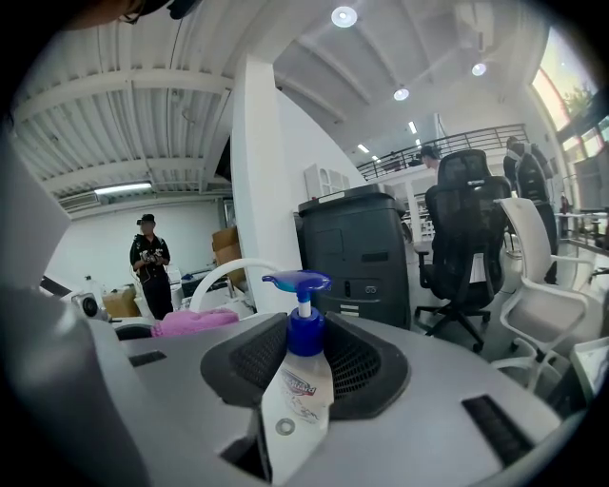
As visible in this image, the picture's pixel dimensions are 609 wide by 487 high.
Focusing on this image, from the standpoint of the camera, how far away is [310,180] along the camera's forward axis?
2081 millimetres

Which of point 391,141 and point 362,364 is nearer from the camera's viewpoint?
point 362,364

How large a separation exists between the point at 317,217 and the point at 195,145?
2595mm

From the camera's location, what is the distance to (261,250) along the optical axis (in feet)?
2.141

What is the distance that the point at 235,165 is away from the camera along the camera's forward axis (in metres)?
0.738

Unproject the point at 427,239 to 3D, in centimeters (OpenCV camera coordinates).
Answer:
(439.6, -12.6, 423.0)

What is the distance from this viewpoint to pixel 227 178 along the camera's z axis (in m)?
2.771

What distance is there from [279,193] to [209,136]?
184.2 centimetres

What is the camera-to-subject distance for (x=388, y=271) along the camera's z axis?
0.604 metres

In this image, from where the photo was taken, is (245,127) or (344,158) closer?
(245,127)

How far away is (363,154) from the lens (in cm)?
505.1

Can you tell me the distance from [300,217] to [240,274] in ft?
4.171

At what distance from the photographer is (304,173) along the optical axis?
6.884ft

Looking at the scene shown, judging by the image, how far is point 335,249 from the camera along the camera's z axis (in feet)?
2.374

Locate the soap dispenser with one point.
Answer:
(297, 385)

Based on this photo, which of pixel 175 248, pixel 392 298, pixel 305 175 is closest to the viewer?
pixel 392 298

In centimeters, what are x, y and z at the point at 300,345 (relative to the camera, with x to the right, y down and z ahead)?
(-0.3, 7.6, 9.4)

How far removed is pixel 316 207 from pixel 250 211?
32.0cm
